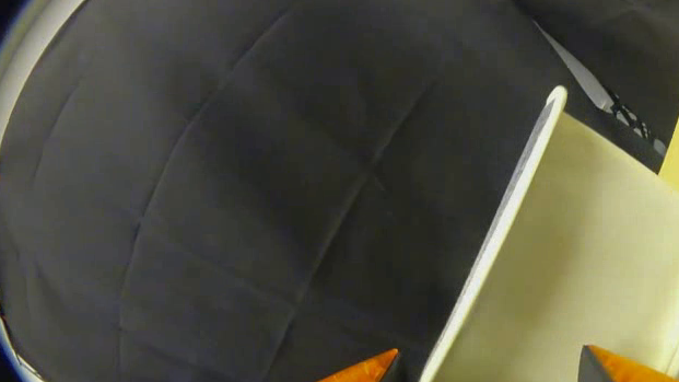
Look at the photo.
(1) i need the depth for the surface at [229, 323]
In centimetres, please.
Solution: 70.9 centimetres
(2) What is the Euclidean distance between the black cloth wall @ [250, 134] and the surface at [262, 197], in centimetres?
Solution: 14.3 centimetres
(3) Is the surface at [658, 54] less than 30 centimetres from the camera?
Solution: No
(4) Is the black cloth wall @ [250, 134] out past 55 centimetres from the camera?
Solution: Yes
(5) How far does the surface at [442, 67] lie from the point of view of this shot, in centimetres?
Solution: 72.9 centimetres
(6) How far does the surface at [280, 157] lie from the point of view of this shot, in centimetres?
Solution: 71.7 centimetres
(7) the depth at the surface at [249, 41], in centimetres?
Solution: 68.9 centimetres
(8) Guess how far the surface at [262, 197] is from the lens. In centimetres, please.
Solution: 71.4 centimetres
